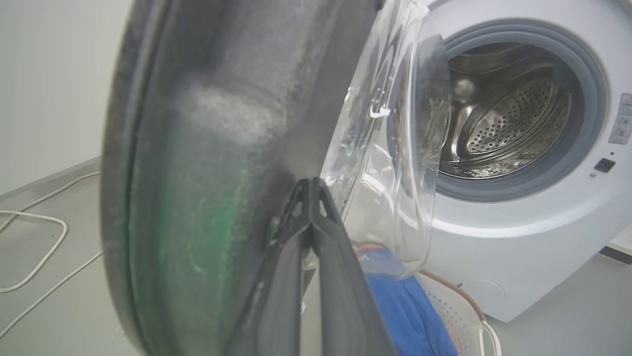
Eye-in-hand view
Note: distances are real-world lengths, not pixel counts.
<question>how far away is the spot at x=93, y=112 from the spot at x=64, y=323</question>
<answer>22.9 in</answer>
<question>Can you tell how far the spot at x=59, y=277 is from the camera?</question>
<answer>21.8 in</answer>
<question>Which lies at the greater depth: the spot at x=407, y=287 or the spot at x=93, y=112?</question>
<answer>the spot at x=93, y=112</answer>
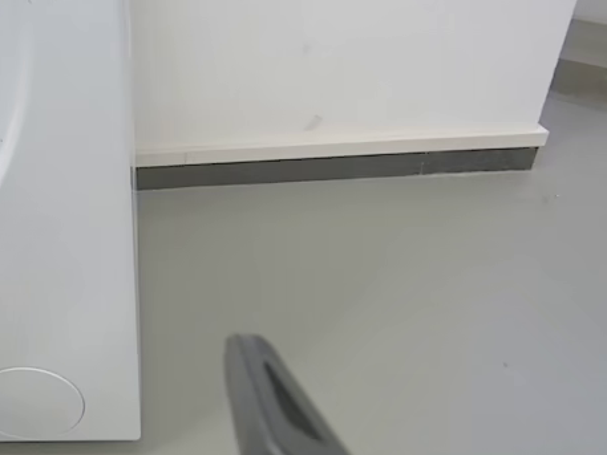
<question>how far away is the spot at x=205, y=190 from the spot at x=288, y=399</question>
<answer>43.8 in</answer>
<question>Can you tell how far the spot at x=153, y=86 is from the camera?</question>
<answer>42.0 in</answer>
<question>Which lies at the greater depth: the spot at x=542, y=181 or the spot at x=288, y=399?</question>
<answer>the spot at x=542, y=181</answer>
